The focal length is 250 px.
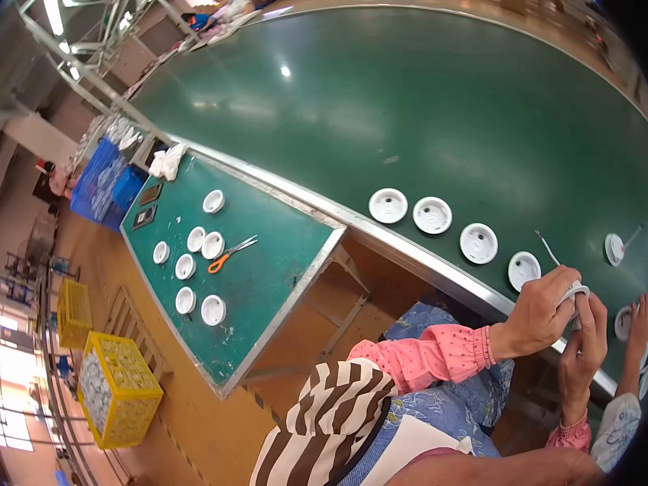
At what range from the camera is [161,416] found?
1.281m

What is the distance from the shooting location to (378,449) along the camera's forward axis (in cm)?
15.5

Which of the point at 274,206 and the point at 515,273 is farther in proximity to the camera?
the point at 274,206

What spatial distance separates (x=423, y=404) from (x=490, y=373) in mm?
336

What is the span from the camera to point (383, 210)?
18.82 inches

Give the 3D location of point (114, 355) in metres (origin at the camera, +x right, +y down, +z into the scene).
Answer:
(-1.442, 0.791, 1.134)

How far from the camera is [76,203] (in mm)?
1423

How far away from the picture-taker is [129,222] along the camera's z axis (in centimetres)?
84.3

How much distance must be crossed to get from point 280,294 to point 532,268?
1.675 feet

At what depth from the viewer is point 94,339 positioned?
1.040 metres

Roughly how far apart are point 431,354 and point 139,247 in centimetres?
99.3

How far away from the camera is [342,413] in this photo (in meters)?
0.189

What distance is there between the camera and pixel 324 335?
109.6 cm

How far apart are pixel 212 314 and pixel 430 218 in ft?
1.721

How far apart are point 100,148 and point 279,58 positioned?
5202 mm

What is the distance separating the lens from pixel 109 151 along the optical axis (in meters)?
1.594

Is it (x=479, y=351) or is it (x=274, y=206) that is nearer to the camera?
(x=479, y=351)

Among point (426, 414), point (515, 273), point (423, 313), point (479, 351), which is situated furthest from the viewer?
point (423, 313)

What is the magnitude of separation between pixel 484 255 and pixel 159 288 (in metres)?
0.862

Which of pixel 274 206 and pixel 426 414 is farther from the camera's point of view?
pixel 274 206

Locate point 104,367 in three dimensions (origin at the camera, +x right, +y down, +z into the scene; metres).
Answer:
(-1.345, 0.780, 0.938)

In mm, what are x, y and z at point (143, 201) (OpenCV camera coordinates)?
(-761, -181, 846)

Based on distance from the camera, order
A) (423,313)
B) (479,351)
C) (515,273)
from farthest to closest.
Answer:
1. (423,313)
2. (515,273)
3. (479,351)
